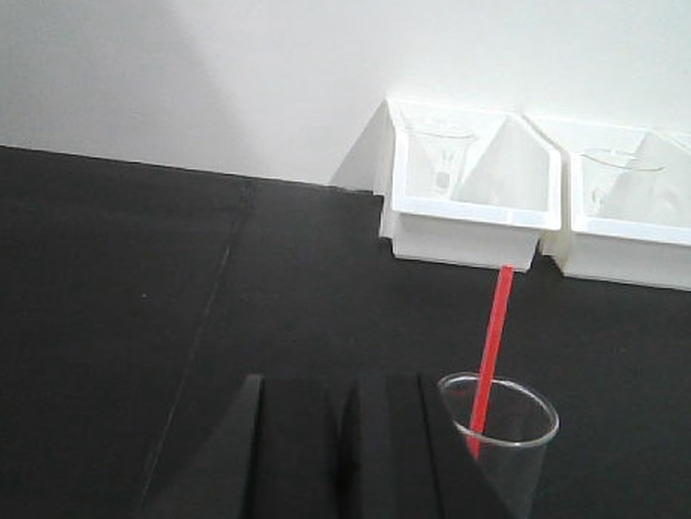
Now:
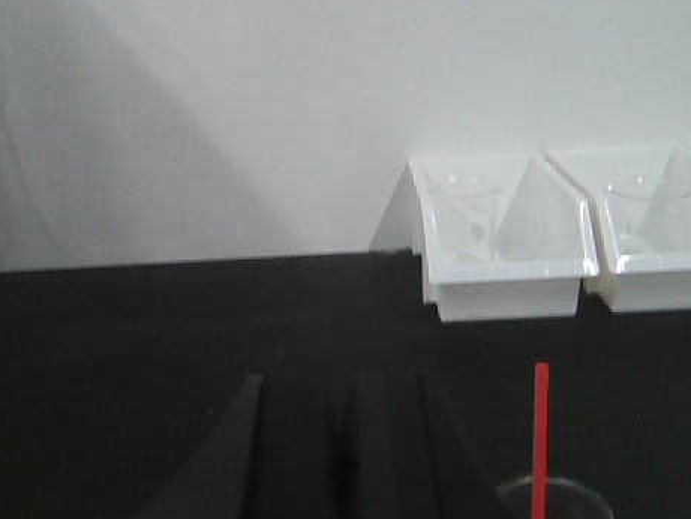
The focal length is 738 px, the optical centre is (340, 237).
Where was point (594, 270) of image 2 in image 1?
[556, 225]
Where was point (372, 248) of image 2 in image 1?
[333, 183]
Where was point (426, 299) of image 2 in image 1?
[381, 235]
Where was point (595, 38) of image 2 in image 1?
[593, 6]
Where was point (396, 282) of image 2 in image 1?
[353, 217]
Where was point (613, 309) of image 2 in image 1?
[565, 273]
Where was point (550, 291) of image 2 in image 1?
[508, 242]
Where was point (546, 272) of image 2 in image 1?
[509, 219]
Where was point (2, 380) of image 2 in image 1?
out of view
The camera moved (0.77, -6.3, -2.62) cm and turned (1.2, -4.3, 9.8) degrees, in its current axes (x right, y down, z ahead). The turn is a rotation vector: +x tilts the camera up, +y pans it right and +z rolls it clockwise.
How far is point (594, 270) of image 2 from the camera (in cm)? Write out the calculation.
Match in image 1: (556, 225)
Lens distortion: small
Without the rotation = (556, 225) rotated by (-1.2, 4.3, -9.8) degrees = (613, 198)
Parallax in y = 198 - 270 = -72 px
Pixels from centre = 198 - 237 = -39 px
Depth = (focal length × move down - pixels from centre × move ahead) / parallax = (738 × (-6.3) - (-39) × (-2.62)) / (-72) = (-4649.4 - 102.18) / (-72) = -4751.58 / (-72) = 66.0 cm
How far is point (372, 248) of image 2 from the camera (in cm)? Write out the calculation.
Match in image 1: (333, 183)
Lens distortion: small
Without the rotation = (333, 183) rotated by (-1.2, 4.3, -9.8) degrees = (380, 196)
Parallax in y = 196 - 248 = -52 px
Pixels from centre = 196 - 237 = -41 px
Depth = (focal length × move down - pixels from centre × move ahead) / parallax = (738 × (-6.3) - (-41) × (-2.62)) / (-52) = (-4649.4 - 107.42) / (-52) = -4756.82 / (-52) = 91.5 cm
